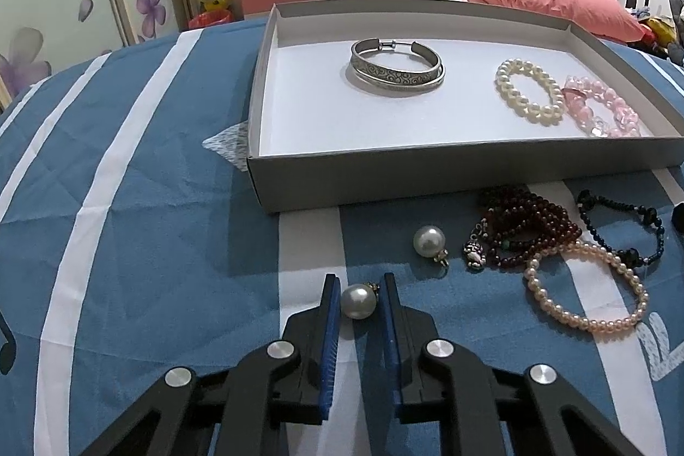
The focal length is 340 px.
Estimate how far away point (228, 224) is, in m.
0.148
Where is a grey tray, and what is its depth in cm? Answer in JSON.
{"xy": [470, 180], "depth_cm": 15.3}
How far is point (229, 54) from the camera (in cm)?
26.3
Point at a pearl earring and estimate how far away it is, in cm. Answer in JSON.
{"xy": [358, 301], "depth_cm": 11.8}
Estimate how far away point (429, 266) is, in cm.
13.7
